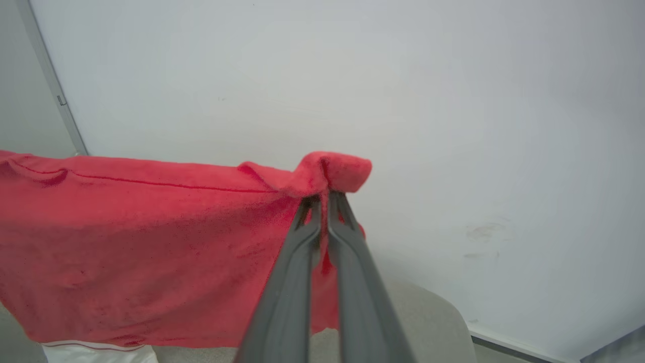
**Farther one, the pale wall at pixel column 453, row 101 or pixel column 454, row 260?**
pixel column 454, row 260

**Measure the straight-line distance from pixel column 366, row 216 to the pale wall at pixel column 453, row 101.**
35.5 cm

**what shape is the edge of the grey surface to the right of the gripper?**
it's curved, like a rounded corner.

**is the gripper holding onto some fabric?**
yes, the gripper has a piece of fabric pinched at its tips.

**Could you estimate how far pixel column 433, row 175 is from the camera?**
57.9 cm

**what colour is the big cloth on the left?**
it's a bright pinkish red.

